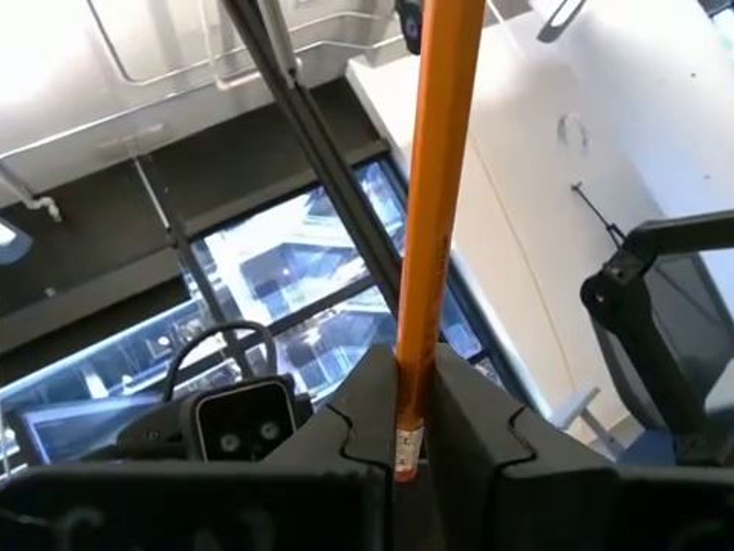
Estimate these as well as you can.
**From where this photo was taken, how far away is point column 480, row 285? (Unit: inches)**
118.3 in.

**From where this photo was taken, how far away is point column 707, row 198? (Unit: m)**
2.887 m.

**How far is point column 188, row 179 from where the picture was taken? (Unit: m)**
3.356 m.

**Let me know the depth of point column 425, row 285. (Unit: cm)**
8.7 cm.

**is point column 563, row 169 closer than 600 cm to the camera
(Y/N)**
Y.

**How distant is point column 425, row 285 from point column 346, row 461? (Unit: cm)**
3.7 cm.

